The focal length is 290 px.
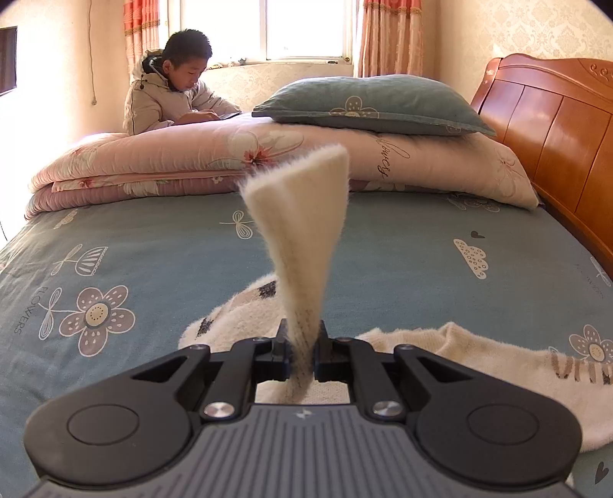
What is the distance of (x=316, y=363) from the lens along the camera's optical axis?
9.8 cm

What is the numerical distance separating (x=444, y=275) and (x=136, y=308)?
556mm

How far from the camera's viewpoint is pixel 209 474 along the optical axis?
4.0cm

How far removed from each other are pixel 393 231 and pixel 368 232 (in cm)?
6.0

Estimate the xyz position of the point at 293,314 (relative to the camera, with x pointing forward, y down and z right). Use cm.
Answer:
(10.9, 2.1, -0.4)

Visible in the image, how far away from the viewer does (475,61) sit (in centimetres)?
123.1

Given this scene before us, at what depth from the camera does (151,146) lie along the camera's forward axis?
689mm

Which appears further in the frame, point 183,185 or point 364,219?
point 183,185

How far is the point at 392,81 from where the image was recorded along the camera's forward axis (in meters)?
0.73

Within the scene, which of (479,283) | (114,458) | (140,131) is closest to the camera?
(114,458)

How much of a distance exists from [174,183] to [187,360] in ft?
2.60

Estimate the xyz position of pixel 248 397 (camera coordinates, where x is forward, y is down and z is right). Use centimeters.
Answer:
(6.9, 3.7, -1.5)

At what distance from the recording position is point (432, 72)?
1.75 meters

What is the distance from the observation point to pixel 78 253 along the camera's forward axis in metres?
0.54

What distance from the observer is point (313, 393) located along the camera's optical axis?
1.022 ft

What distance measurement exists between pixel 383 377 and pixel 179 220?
682 mm

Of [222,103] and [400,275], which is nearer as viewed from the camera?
[400,275]

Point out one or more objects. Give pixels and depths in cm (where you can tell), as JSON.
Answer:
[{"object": "wooden headboard", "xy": [548, 130]}, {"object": "folded pink floral quilt", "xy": [199, 161], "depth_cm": 69.8}, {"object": "cuff", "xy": [302, 245]}, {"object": "blue-green pillow", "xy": [376, 105], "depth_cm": 71.1}, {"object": "beige jacket", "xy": [165, 95], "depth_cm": 89.6}]
